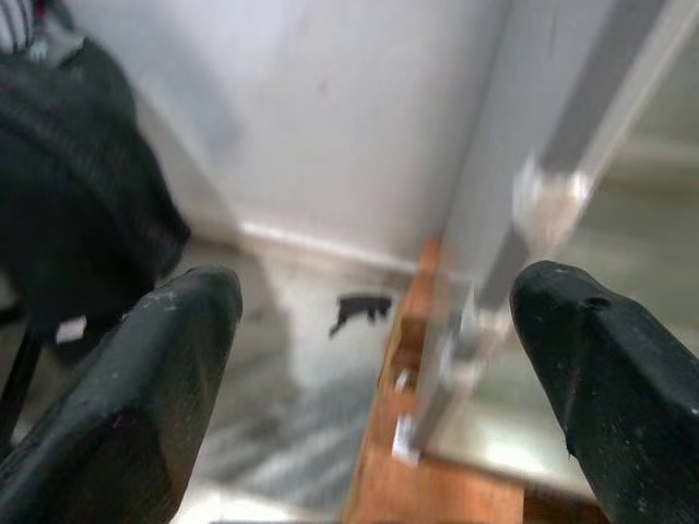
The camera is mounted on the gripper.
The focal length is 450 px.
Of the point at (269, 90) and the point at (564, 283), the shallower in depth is the point at (564, 283).
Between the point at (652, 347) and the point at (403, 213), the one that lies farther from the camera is the point at (403, 213).
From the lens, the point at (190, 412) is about 7.3 centimetres away.
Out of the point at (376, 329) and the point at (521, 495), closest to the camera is the point at (521, 495).
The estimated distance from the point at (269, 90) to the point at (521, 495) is 72.0 centimetres.
